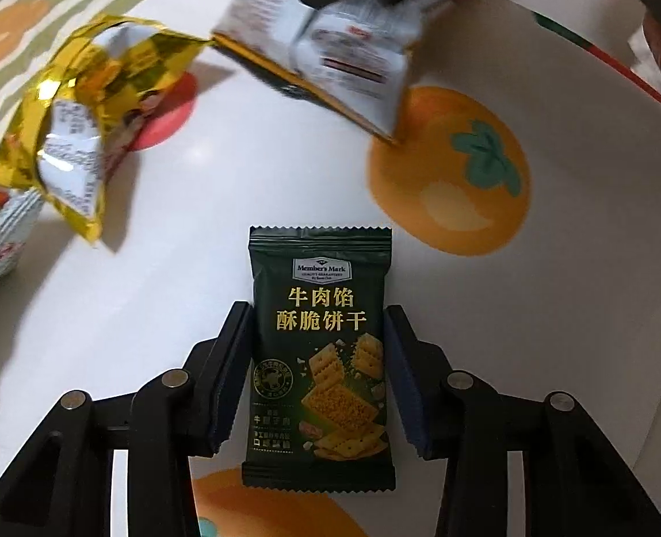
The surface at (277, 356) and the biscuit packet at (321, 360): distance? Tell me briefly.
0.5 inches or so.

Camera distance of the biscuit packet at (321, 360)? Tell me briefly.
Roughly 4.2 inches.

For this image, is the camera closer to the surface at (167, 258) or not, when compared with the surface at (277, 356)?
No.

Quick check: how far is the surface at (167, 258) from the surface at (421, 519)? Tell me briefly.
roughly 5.6 inches

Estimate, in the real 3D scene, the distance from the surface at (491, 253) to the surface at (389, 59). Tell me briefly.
That's roughly 3.5 inches.

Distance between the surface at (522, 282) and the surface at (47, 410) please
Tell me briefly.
About 8.2 inches apart.

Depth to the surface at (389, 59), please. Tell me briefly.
4.7 inches, roughly.

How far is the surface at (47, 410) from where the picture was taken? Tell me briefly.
It's 4.2 inches away.

